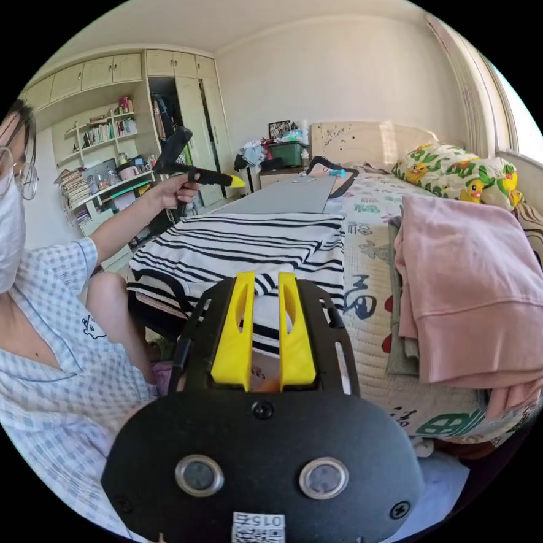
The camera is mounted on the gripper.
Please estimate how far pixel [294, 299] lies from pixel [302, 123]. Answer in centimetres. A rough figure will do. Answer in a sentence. The distance separating pixel [294, 299] and pixel [302, 123] is roughly 279 cm.
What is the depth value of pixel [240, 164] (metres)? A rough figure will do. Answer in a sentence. Looking through the camera, pixel [240, 164] is about 2.12 m away.
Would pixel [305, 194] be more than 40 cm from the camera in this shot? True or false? true
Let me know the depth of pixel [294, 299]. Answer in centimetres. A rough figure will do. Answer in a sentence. The camera sees pixel [294, 299] at a depth of 9 cm.
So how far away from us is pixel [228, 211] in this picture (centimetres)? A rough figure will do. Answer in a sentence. The distance from the camera to pixel [228, 211] is 70 cm.
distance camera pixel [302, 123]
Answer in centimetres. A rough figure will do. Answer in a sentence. The z-distance from the camera to pixel [302, 123] is 190 cm.
